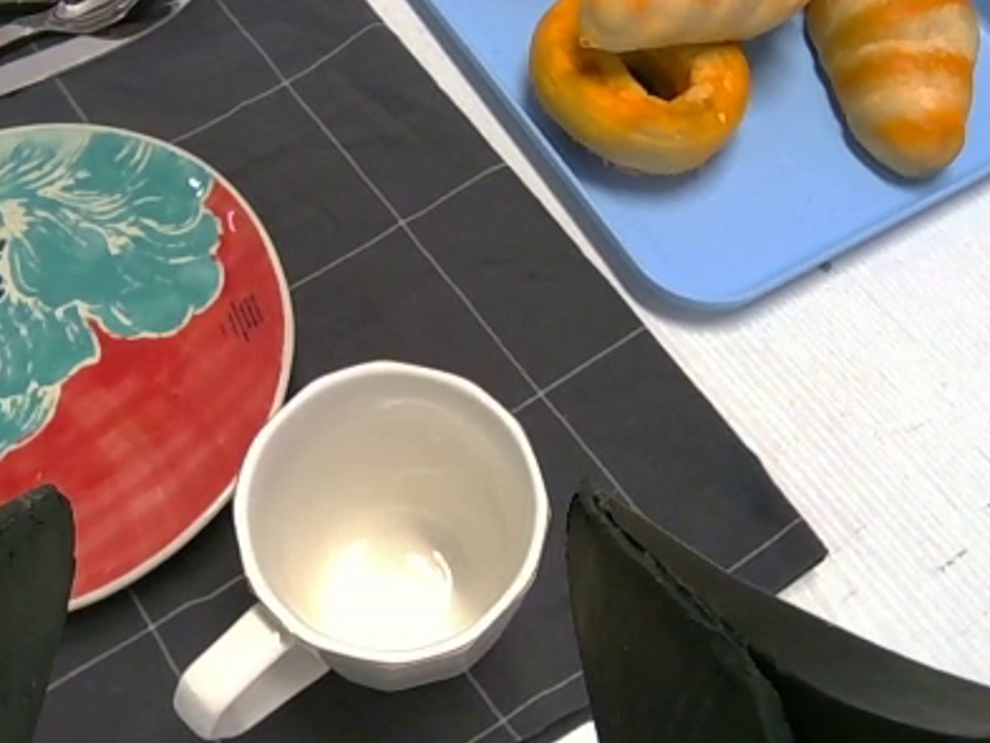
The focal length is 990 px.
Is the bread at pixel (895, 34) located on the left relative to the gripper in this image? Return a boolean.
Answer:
False
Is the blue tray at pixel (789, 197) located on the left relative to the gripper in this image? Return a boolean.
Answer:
False
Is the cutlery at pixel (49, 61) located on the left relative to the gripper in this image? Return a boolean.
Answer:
True
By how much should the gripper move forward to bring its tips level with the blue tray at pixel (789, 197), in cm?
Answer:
Something like 25.2 cm.
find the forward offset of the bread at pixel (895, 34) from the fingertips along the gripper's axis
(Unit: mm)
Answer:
298 mm ahead.
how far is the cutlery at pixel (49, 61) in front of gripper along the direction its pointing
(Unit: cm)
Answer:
34.5 cm or so.
